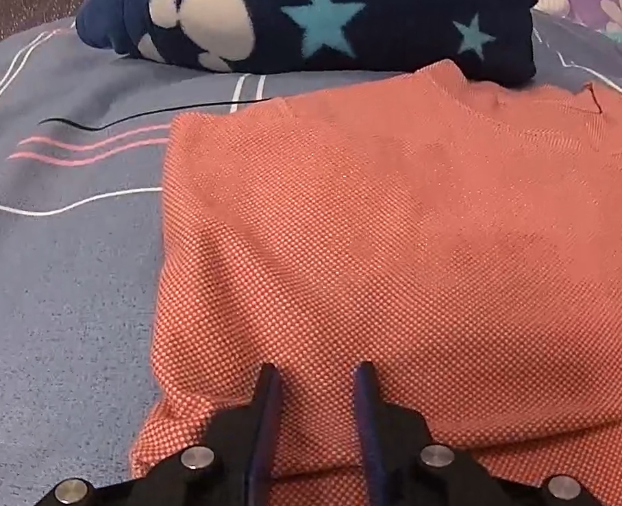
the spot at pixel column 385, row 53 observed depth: 9.6 inches
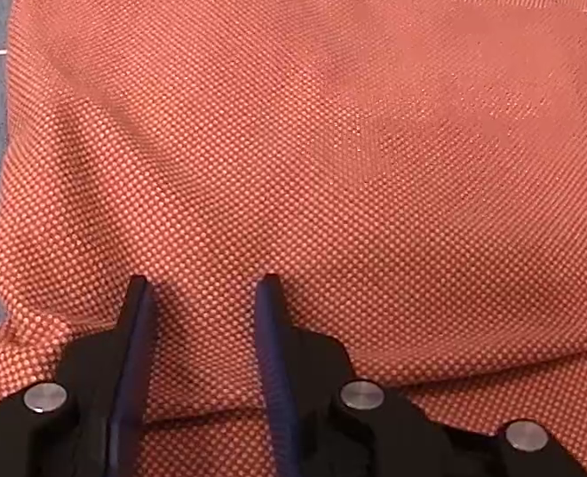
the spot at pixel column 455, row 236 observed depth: 4.9 inches
